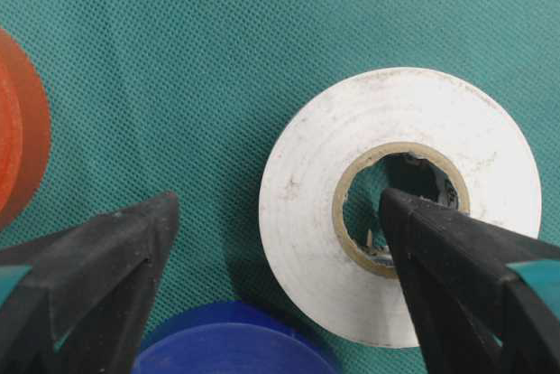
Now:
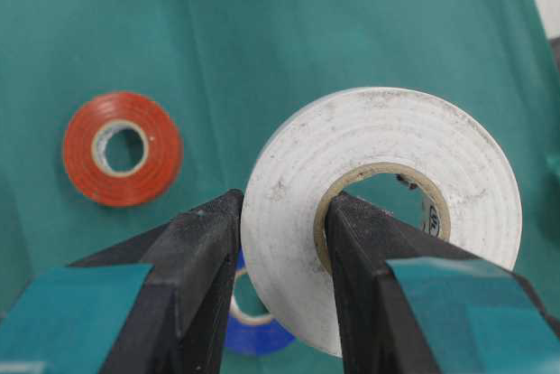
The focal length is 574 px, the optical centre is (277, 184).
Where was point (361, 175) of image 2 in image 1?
moved
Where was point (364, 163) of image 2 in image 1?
moved
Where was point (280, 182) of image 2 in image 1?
moved
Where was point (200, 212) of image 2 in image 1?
on the gripper
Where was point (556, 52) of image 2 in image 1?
out of view
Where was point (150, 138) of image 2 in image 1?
out of view
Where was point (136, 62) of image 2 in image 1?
out of view
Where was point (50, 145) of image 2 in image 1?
out of view
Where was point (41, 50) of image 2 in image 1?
out of view
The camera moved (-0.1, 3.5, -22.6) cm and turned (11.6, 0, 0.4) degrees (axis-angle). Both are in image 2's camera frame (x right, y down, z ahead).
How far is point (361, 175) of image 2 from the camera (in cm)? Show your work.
Same point in image 1: it moved, so can't triangulate
Depth ≈ 14.7 cm
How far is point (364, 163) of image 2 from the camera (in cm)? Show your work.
Same point in image 1: it moved, so can't triangulate
Depth ≈ 14.6 cm
